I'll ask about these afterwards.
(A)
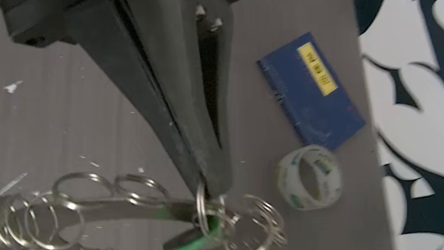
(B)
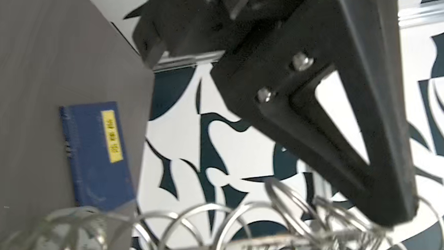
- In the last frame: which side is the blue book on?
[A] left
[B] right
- A
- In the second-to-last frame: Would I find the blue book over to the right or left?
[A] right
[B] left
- A
